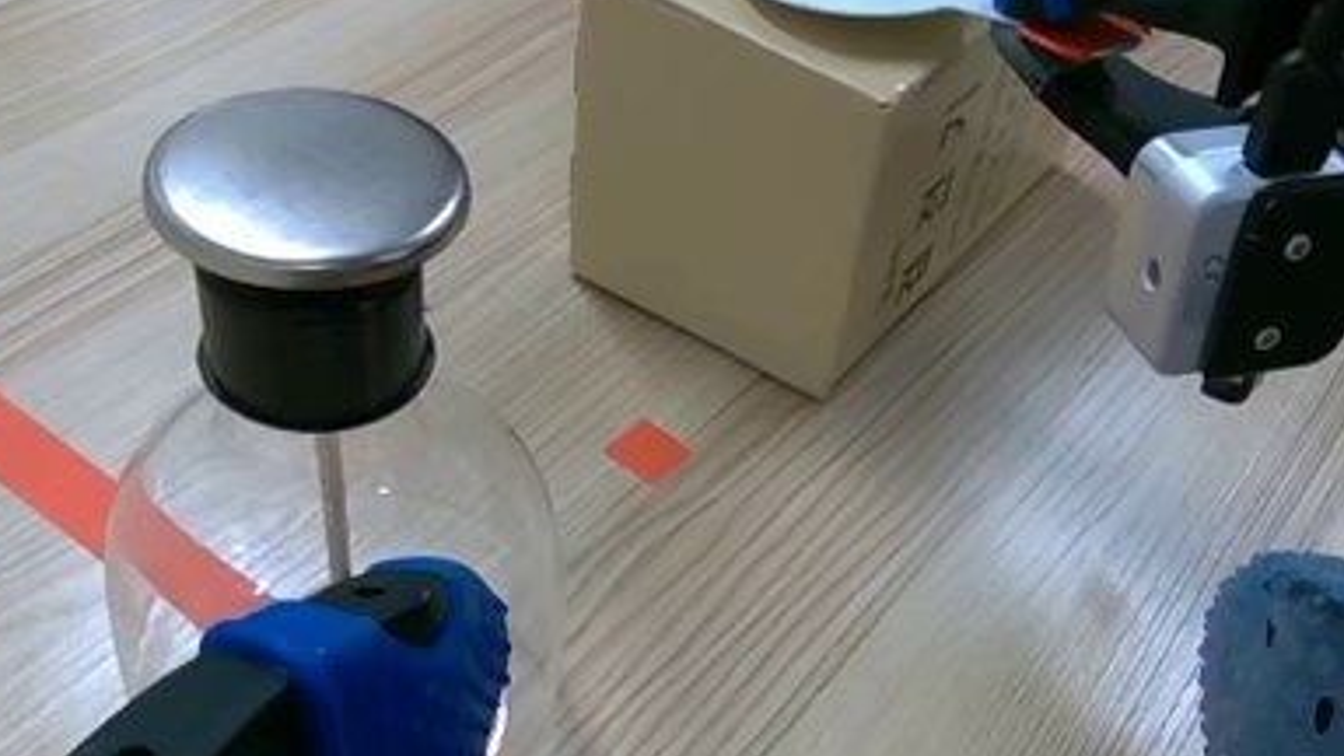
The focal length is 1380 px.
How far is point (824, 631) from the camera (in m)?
0.361
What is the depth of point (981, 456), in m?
0.410
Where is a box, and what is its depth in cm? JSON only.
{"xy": [785, 169], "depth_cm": 36.6}
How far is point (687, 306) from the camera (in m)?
0.416
